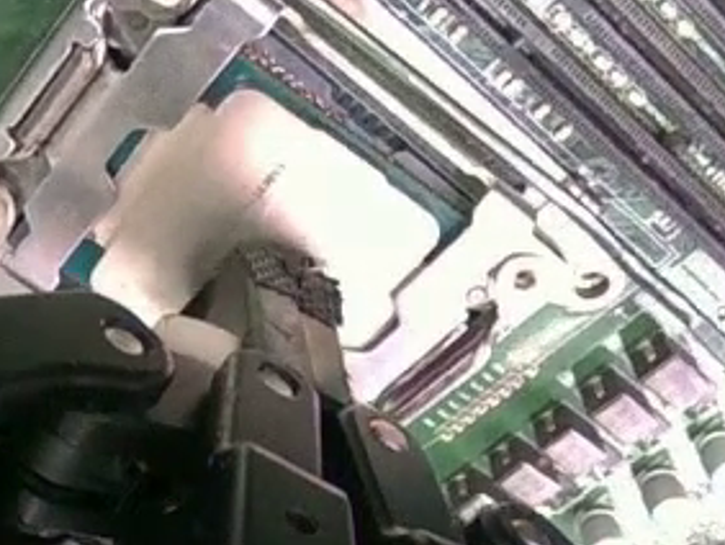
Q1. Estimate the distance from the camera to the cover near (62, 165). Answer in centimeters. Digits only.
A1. 14.6

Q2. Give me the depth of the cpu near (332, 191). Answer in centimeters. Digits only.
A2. 15.0

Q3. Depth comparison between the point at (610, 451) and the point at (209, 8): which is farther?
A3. point at (610, 451)

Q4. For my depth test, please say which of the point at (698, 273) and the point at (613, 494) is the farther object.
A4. point at (613, 494)

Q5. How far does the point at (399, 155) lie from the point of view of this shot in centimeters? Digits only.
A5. 15.2

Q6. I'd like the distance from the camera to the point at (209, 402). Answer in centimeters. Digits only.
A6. 11.6

